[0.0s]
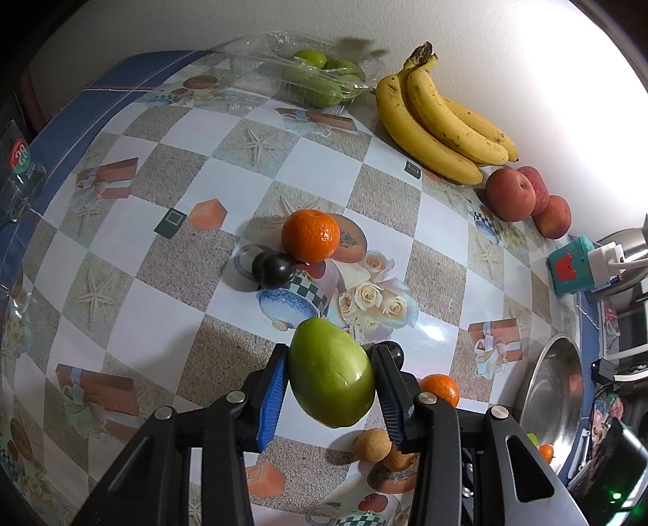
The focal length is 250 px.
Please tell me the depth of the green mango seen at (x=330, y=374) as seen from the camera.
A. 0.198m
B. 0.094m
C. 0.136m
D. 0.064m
B
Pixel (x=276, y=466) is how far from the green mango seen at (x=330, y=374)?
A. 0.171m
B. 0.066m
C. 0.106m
C
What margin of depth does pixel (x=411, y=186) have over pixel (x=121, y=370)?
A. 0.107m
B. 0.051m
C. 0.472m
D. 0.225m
A
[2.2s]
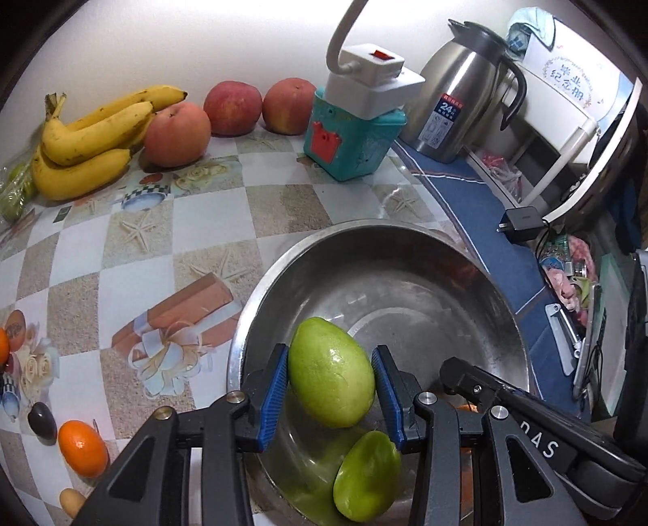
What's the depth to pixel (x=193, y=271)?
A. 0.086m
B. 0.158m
B
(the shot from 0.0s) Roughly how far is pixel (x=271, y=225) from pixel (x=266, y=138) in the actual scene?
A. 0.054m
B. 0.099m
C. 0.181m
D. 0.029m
B
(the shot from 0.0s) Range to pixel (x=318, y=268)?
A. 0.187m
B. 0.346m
A
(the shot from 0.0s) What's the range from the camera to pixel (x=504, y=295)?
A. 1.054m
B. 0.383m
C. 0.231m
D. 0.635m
C
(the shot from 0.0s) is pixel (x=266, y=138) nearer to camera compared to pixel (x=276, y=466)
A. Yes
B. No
B
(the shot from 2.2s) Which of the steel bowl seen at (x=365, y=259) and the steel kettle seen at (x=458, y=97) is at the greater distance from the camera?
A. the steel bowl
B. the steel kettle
B
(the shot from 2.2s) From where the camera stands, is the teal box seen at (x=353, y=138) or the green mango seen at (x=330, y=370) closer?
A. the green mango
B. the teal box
A
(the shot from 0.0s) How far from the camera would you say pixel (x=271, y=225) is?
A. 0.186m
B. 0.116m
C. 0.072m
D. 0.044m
A
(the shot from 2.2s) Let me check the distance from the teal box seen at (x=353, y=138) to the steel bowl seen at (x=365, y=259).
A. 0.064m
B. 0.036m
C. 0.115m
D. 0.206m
C
